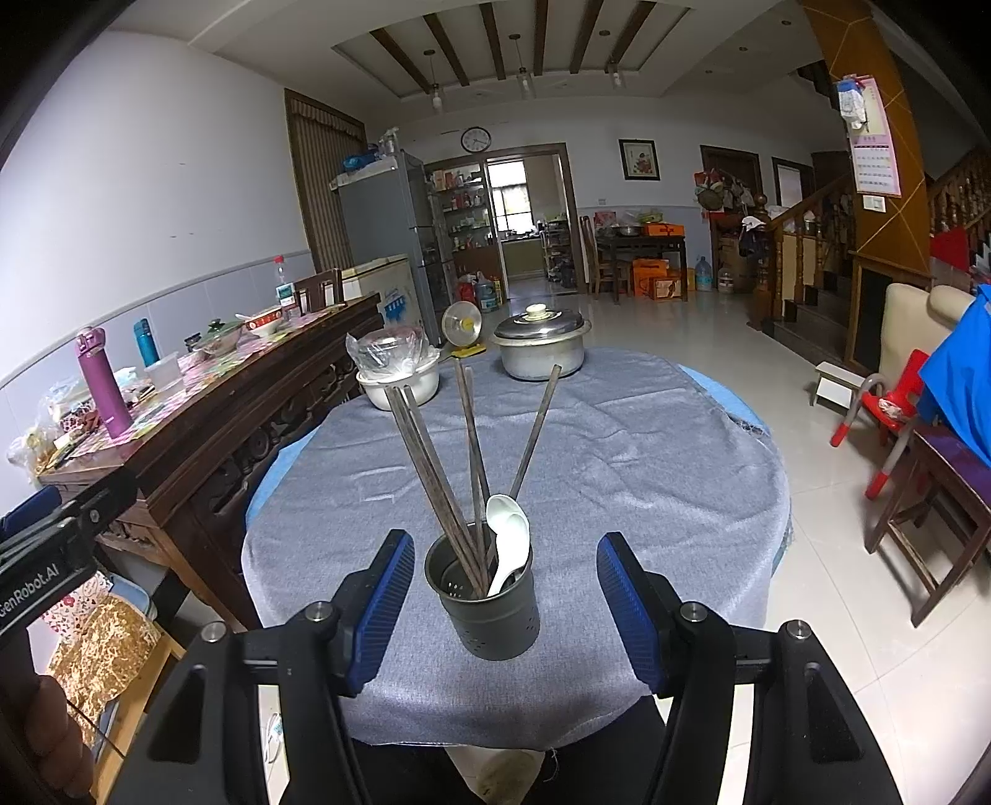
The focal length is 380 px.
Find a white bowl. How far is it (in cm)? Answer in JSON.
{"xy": [425, 381], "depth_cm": 74.7}
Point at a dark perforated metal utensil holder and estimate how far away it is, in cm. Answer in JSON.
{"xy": [497, 627], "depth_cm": 26.1}
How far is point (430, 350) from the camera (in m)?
0.767
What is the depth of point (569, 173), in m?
3.854
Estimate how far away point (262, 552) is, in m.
0.434
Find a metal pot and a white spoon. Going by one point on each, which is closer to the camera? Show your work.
Metal pot: pixel (534, 339), depth ≈ 72.7 cm
White spoon: pixel (511, 526), depth ≈ 26.5 cm
Compare the depths: 26.5 < 72.7
Closer: white spoon
